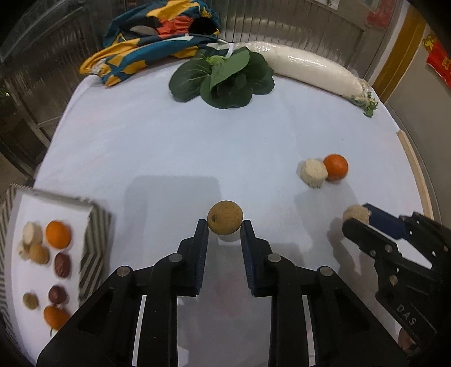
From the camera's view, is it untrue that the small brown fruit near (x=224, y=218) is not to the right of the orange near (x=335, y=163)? no
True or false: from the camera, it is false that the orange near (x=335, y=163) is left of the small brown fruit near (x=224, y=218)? true
